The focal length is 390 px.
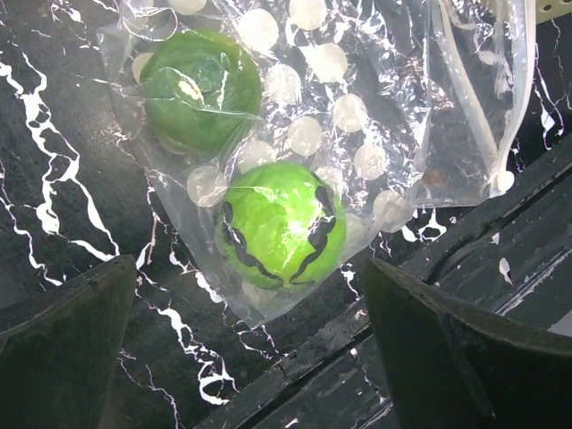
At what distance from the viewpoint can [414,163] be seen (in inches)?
13.01

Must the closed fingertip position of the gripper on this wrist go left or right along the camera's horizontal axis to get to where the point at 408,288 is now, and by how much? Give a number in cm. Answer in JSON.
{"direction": "right", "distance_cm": 4.9}

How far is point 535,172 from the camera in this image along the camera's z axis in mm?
379

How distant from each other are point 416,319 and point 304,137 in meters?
0.21

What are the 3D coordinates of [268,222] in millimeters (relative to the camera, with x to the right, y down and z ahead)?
(-10, 5, 212)

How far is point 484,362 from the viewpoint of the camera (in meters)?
0.07

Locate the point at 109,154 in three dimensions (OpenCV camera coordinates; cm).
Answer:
(-11.8, -4.0, 24.8)

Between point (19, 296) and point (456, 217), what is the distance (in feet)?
1.14

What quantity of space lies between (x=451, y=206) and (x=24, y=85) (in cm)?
33.7

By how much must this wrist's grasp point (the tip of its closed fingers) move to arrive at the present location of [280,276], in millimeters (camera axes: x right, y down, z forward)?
(11, 16, 69)

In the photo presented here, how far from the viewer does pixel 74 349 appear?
0.10 metres

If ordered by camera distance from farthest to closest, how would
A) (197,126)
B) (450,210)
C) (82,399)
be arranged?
(450,210), (197,126), (82,399)

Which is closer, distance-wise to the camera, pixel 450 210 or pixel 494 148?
pixel 494 148

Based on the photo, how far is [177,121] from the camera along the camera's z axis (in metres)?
0.21

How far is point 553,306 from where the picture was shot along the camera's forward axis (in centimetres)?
39.7

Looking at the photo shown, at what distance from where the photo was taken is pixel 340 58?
30.0cm

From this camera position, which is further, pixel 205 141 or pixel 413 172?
pixel 413 172

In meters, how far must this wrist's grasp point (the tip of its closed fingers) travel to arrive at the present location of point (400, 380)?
0.07

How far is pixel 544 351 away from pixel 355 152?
25.8 centimetres

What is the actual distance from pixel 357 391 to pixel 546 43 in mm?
355

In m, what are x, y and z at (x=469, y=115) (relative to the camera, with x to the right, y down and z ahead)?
(0.154, -0.083, 0.337)

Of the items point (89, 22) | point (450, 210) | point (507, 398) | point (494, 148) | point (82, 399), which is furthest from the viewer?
point (450, 210)

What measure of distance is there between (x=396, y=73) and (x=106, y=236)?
253mm

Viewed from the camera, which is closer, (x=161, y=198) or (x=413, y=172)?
(x=161, y=198)

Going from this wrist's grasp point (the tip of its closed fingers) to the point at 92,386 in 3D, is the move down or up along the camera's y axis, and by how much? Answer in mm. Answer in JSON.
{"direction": "down", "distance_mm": 31}

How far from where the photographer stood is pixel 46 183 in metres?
0.23

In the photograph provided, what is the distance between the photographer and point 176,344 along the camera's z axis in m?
0.27
